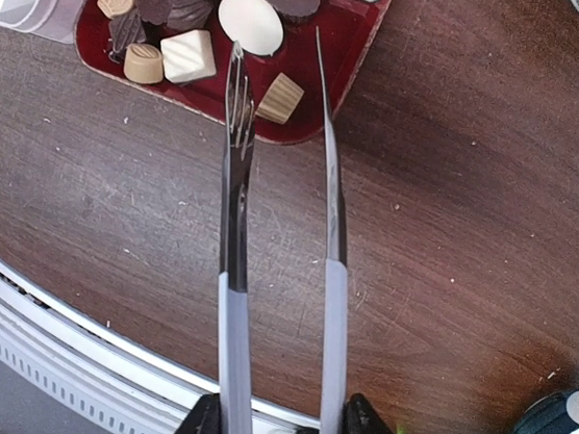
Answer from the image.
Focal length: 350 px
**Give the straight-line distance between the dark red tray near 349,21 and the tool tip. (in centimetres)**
18.6

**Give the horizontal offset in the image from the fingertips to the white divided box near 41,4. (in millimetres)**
left: 129

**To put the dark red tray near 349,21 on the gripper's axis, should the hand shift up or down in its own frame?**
up

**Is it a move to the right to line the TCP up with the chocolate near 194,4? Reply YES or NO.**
NO.

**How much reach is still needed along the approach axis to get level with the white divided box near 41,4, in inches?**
4.2

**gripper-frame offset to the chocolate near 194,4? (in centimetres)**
left: 4.5; up: 12.7; forward: 12.4

